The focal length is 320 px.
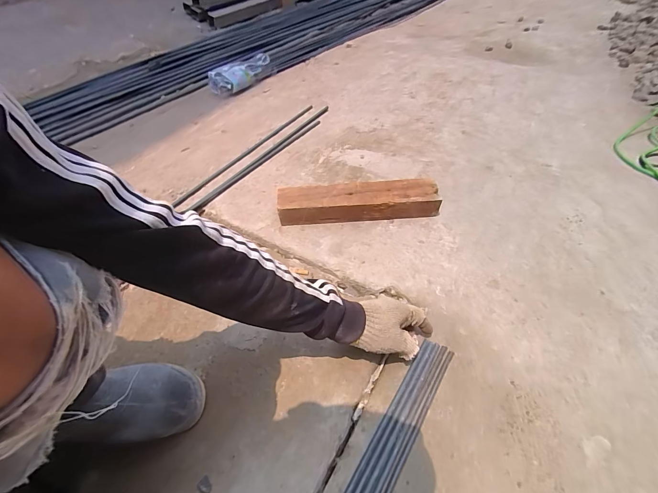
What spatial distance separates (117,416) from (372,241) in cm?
50.1

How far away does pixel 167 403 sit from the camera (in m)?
0.45

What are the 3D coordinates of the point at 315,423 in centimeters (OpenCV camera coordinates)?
(-1.9, 25.1, 45.5)

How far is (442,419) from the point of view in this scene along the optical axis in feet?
1.46

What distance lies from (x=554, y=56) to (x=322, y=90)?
1.03 metres

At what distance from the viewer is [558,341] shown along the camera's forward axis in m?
0.51

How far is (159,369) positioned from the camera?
48.7 centimetres

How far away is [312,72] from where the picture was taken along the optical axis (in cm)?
131.7

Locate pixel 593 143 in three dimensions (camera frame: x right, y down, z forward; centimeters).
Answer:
(72.0, -28.0, 87.2)

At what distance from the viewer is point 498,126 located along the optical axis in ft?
3.12

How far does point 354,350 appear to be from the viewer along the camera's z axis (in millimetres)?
516

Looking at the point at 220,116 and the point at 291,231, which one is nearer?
the point at 291,231

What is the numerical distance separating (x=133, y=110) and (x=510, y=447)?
1.39m

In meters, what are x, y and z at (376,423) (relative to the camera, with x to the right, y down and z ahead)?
(0.066, 0.249, 0.452)

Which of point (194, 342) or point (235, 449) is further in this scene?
point (194, 342)

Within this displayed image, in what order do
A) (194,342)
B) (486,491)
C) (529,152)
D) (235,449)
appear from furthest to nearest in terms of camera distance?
(529,152)
(194,342)
(235,449)
(486,491)

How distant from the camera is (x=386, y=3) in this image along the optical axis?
2.14m

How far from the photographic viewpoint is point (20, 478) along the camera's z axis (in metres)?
0.19

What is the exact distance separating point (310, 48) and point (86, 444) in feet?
5.36

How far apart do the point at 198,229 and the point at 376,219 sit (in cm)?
47.6

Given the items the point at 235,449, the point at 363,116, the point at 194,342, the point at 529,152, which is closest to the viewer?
the point at 235,449

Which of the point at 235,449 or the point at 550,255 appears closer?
the point at 235,449

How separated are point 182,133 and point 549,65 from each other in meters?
1.43
